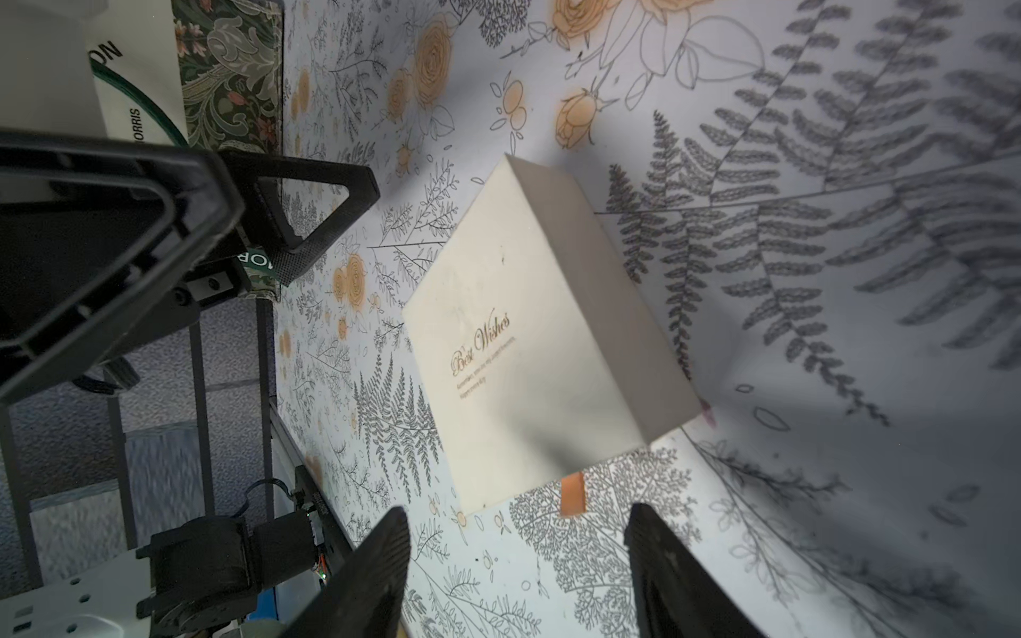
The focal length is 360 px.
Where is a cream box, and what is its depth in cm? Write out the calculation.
Position in the image: (554, 382)
Opposite edges: (477, 195), (585, 467)
Apparent size = sqrt((585 - 477)**2 + (467 - 195)**2) = 293 px
Physical size ~ 8.7 cm
Depth = focal length * physical size / apparent size = 360 * 8.7 / 293 = 10.7 cm
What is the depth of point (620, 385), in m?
0.090
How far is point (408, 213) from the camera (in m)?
0.230
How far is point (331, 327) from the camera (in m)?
0.357
